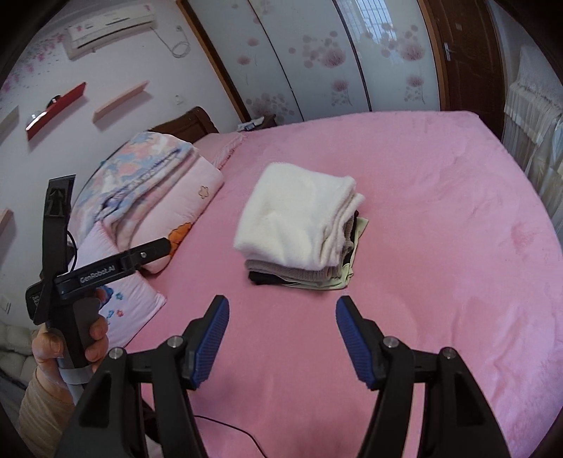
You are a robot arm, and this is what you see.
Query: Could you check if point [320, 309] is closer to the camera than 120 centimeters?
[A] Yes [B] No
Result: [A]
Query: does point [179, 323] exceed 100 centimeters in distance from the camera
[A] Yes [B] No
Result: [B]
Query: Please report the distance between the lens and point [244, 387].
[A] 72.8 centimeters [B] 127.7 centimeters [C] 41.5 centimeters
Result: [C]
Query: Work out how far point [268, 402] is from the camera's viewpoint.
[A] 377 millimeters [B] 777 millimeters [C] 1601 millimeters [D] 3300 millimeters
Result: [A]
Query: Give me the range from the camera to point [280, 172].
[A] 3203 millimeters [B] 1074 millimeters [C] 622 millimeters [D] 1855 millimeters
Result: [C]
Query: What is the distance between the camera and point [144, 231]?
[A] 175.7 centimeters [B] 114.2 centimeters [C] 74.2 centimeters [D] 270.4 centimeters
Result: [C]
